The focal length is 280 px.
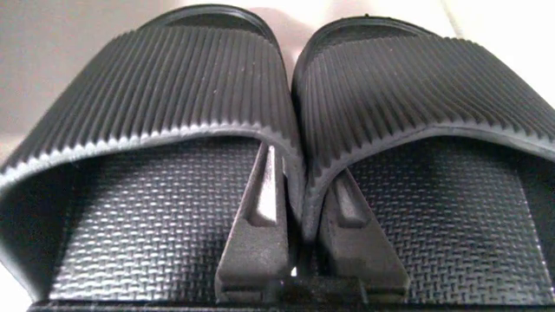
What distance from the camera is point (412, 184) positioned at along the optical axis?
0.164 m

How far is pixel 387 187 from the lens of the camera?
0.532 feet

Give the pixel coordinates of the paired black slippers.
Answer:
[156,199]
